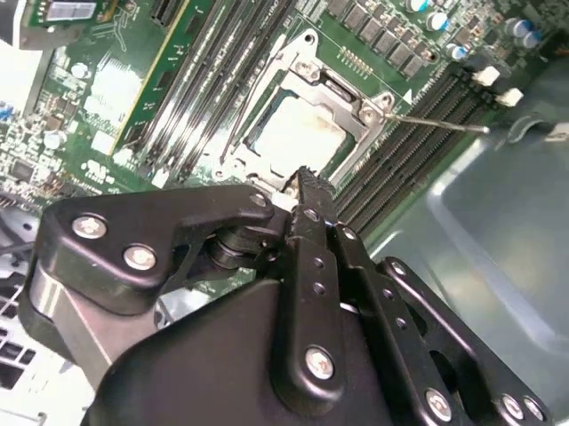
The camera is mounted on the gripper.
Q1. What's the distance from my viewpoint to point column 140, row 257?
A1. roughly 0.068 meters

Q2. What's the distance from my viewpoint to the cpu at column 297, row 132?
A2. roughly 0.203 meters

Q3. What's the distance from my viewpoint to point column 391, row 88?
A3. roughly 0.200 meters

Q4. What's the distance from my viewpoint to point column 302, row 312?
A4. roughly 0.072 meters

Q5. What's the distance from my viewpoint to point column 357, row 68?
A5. roughly 0.194 meters

